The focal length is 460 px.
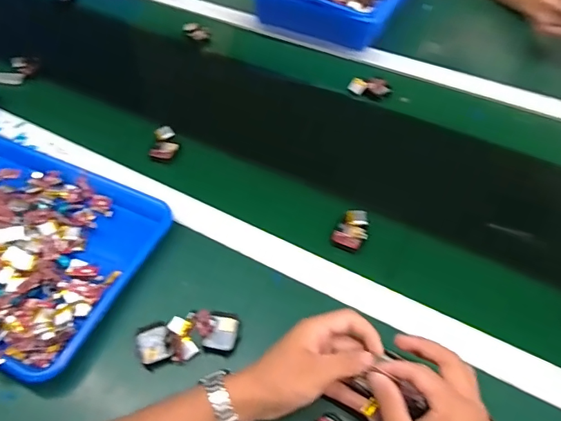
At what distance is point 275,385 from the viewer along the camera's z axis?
387mm

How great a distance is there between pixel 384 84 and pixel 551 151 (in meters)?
0.273

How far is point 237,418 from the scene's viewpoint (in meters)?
0.384

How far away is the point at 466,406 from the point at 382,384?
6.7cm

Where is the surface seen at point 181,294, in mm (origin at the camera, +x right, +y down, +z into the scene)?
(-120, 102, 546)

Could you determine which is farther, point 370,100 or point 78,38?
point 78,38

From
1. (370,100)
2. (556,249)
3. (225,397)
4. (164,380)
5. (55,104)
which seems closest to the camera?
(225,397)

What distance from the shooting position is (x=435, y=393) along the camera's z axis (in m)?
0.367

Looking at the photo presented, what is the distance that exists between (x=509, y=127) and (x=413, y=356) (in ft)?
1.588

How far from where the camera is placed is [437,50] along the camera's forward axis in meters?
0.820

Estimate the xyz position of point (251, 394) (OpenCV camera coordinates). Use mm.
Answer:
(-25, 156, 385)

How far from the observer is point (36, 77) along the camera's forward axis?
76.8 cm

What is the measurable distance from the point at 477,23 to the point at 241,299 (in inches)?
25.74

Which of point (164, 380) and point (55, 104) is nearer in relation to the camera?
point (164, 380)

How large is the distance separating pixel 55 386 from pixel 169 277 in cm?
16.9

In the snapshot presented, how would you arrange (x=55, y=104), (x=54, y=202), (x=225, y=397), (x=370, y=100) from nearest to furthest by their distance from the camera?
(x=225, y=397)
(x=54, y=202)
(x=370, y=100)
(x=55, y=104)

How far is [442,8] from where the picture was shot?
919 mm

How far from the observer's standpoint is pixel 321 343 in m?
0.421

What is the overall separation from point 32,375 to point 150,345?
115 millimetres

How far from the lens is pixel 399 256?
56.8 centimetres

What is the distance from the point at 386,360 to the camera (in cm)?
41.5

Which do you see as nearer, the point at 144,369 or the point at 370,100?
the point at 144,369

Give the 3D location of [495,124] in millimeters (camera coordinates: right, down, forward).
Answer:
(331, -131, 762)
